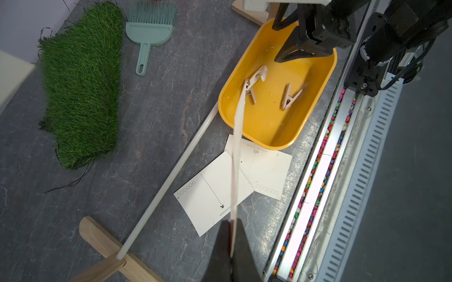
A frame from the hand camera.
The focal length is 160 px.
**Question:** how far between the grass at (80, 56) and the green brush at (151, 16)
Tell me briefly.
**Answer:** Approximately 7.4 inches.

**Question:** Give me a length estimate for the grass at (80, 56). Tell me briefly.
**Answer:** Roughly 12.9 inches at its longest.

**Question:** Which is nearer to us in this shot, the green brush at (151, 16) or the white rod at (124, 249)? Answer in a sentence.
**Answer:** The white rod is closer to the camera.

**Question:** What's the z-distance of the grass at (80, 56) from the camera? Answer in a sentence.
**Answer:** It's about 13.9 inches away.

